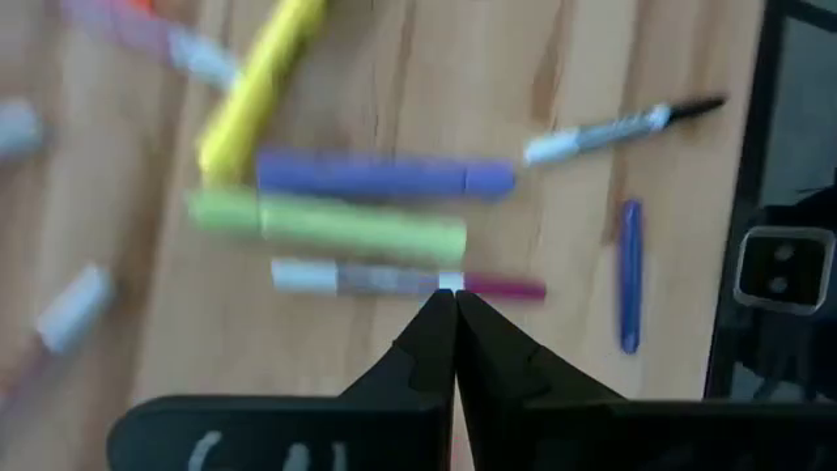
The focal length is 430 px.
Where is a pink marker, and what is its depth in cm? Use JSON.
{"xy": [323, 276], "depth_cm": 19.2}
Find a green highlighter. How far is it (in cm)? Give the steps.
Pixel: (327, 223)
Endpoints: (188, 202), (464, 244)
Apparent size = sqrt((464 - 188)**2 + (244 - 202)**2) = 279 px
Real size ~ 12.2 cm
Depth = focal length * real size / apparent size = 430 * 12.2 / 279 = 18.8 cm
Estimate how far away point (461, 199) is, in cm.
21.7
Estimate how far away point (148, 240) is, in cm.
17.9
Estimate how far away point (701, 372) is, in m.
0.27
